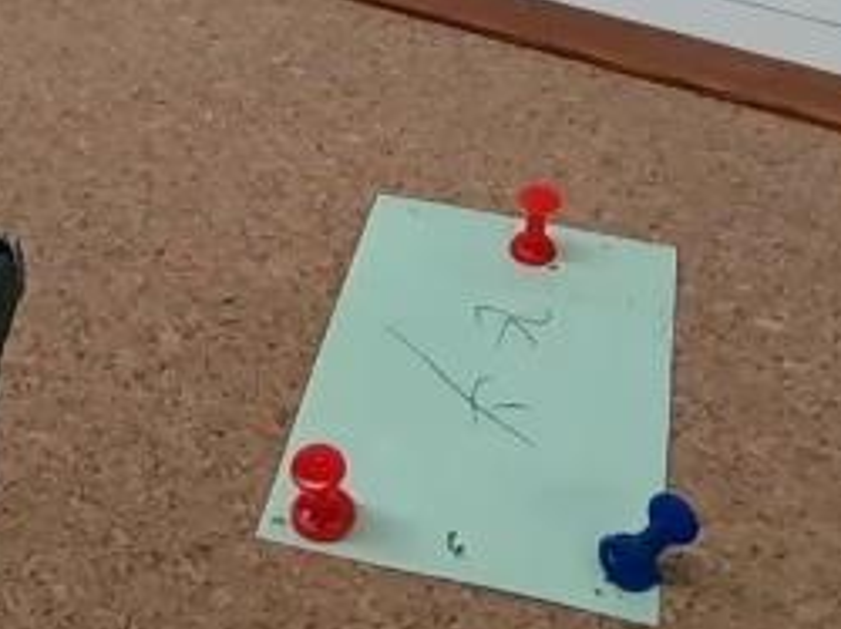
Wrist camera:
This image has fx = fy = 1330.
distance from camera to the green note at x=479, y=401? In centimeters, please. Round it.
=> 19 centimeters
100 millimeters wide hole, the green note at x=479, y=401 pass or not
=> yep
